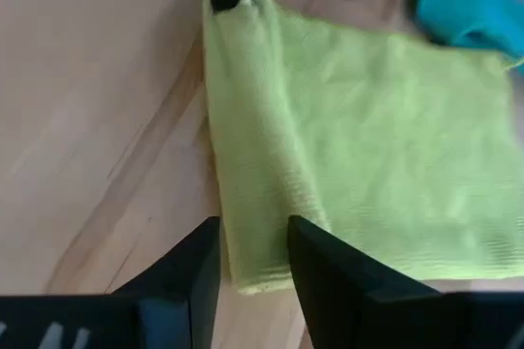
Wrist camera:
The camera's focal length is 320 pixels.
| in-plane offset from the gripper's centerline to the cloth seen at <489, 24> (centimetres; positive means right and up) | +16.9, +7.8 |
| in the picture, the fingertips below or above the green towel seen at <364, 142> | below |
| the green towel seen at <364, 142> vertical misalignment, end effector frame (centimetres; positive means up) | +1.6 |
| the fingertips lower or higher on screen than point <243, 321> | higher |
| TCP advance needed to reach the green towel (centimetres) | 5.9 |
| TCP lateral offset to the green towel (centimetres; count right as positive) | +6.0 |
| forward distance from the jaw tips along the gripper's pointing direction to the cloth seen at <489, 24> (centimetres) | 13.9 |
